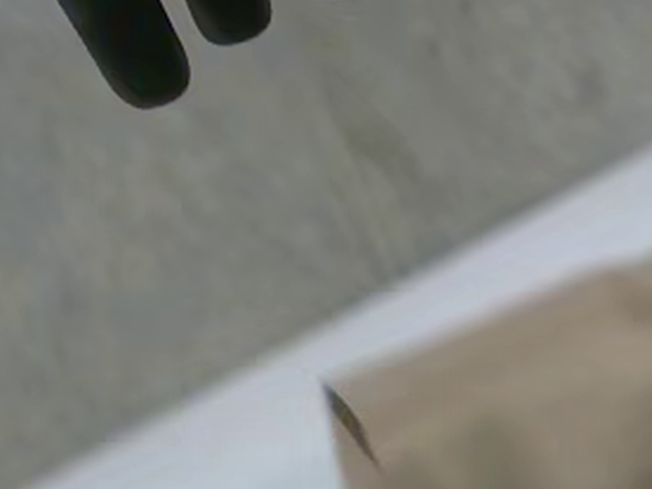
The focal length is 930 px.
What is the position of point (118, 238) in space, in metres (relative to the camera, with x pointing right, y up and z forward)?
(-0.136, 0.004, 0.652)

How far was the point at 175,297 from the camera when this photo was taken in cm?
66.6

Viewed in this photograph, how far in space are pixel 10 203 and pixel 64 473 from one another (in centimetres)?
18.3

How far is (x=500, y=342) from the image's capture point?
435 millimetres

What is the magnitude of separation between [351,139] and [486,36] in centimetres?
13.2

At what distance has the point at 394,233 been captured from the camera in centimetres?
69.9

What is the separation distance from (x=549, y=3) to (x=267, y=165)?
10.00 inches

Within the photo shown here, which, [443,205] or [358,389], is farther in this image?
[443,205]

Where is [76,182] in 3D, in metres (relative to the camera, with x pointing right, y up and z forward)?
(-0.160, 0.041, 0.641)

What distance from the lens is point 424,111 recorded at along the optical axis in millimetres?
693

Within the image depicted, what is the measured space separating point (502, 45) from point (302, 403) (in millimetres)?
311

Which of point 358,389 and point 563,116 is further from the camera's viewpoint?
point 563,116

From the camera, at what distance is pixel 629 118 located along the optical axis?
0.738 meters

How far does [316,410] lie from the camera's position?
1.967ft

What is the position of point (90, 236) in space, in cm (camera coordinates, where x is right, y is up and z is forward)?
(-15.2, 0.5, 64.7)

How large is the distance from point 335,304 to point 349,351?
6.0 cm

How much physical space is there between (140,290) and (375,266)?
167 mm

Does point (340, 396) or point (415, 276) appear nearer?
point (340, 396)

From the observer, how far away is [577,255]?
63.9 cm

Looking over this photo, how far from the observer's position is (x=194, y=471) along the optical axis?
58.9cm

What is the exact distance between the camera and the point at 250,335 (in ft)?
2.239
